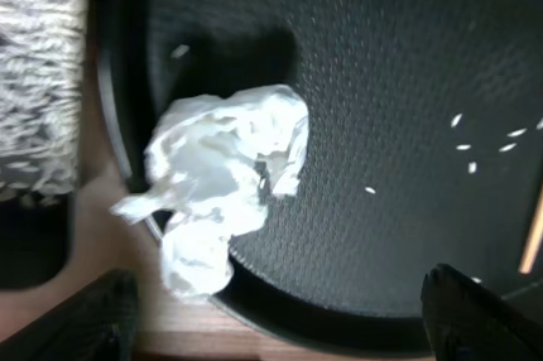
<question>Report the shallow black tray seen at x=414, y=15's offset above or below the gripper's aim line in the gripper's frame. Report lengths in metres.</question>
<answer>up 0.044</answer>
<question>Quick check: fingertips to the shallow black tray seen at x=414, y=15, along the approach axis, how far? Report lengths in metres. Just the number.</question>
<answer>0.109</answer>
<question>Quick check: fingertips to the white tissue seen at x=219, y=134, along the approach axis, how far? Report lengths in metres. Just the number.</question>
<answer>0.065</answer>
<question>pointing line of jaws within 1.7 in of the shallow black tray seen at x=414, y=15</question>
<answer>No.</answer>
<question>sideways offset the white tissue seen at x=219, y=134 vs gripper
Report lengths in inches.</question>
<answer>left 0.9</answer>
